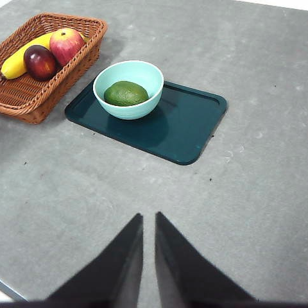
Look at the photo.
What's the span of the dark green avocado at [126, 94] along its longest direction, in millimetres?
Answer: Estimated 75 mm.
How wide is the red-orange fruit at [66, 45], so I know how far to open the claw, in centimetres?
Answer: Somewhere near 6.7 cm.
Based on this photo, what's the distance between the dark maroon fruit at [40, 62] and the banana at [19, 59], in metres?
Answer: Around 0.058 m.
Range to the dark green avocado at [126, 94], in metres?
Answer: The depth is 0.481 m.
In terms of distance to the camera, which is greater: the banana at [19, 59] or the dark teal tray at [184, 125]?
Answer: The banana is the farther one.
